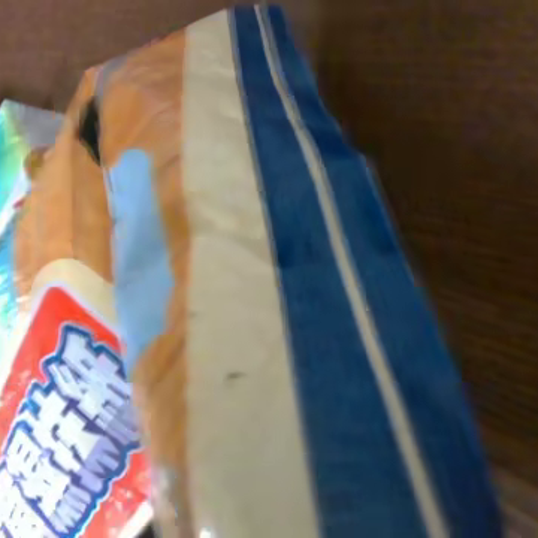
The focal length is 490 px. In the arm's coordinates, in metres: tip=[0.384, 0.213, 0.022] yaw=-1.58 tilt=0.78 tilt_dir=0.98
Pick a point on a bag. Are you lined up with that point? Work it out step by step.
Bag: pixel (239, 299)
Spot straight below the gripper: (348, 406)
Error right in the picture ≈ 0.017 m (as if seen from straight overhead; perspective puts the point's pixel left of the landing spot)
Error up in the picture ≈ 0.031 m
Picture right, in the arm's axes = (cos(yaw), sin(yaw)) = (cos(-1.58), sin(-1.58)) = (-0.009, -1.000)
Picture up, in the arm's axes = (-sin(yaw), cos(yaw)) = (1.000, -0.009)
Move = error right × picture right + error up × picture up = 0.017 × (-0.009, -1.000) + 0.031 × (1.000, -0.009) = (0.031, -0.017) m
Target = tip + move = (0.384, 0.213) + (0.031, -0.017) = (0.415, 0.196) m
Length of the move = √(0.031² + (-0.017)²) = 0.035 m
Lined up (within 0.02 m)? 0.035 ≥ 0.02, so no
